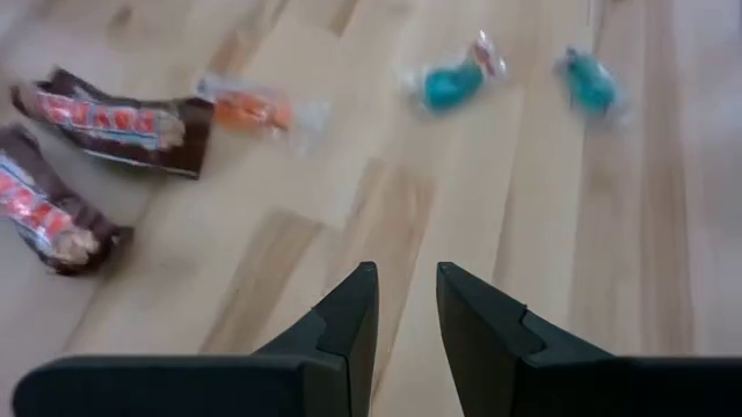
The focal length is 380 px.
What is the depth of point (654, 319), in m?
0.217
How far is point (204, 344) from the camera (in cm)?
17.5
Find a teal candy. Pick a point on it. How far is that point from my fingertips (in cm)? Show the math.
Where the fingertips would meet: pixel (409, 277), depth ≈ 11.0 cm
Teal candy: pixel (452, 82), depth ≈ 23.9 cm
Ahead = object depth − fingertip depth = 23.9 − 11.0 = 12.9 cm
Right of the fingertips ≈ 4.0 cm
Down from the fingertips ≈ -10.1 cm
Distance = √(ahead² + right² + down²) = √(12.9² + 4.0² + (-10.1)²) = 16.9 cm
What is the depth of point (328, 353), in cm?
5.8
